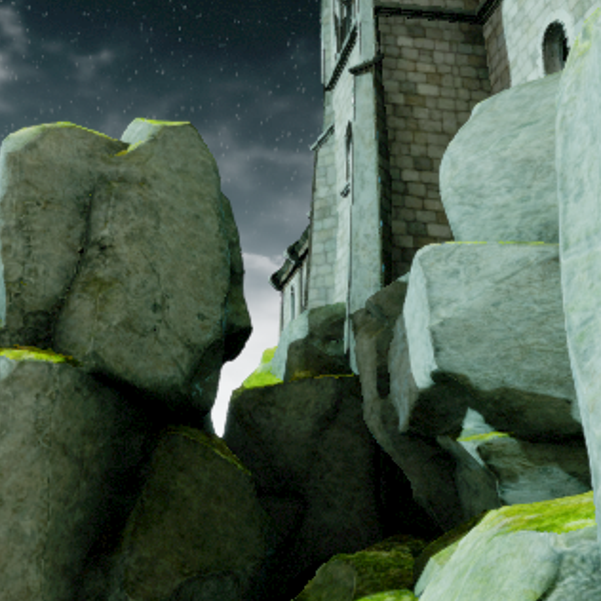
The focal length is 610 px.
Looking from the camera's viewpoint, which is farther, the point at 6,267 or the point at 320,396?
the point at 320,396

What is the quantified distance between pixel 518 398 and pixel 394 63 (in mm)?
10790

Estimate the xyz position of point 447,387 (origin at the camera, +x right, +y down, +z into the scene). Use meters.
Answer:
(1.80, 1.03, 8.37)

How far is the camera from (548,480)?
7766 millimetres

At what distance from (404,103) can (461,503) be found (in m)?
9.76

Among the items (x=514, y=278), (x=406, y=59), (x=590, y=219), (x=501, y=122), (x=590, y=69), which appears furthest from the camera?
(x=406, y=59)

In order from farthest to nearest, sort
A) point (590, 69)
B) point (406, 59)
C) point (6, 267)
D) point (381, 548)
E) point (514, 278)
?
point (406, 59), point (381, 548), point (6, 267), point (514, 278), point (590, 69)

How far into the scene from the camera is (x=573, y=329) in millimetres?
2778

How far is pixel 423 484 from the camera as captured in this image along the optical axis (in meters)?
10.2

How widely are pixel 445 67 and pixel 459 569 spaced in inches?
567

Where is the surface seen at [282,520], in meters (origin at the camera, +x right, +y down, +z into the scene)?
(-0.44, 3.94, 11.91)

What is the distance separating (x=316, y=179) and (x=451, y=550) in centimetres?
1336

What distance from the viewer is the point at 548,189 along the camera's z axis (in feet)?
27.6

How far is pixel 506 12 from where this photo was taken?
1529 centimetres

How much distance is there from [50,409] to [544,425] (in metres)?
6.02

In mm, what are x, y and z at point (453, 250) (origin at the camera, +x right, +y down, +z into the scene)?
(1803, -675, 7771)

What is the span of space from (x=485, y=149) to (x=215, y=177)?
4819 millimetres

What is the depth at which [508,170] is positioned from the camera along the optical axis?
8.78m

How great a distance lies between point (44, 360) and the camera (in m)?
7.90

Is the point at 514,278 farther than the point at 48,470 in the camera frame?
No

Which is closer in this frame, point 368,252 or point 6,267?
point 6,267

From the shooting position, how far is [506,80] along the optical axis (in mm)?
15265

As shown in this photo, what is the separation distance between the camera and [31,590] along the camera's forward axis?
302 inches
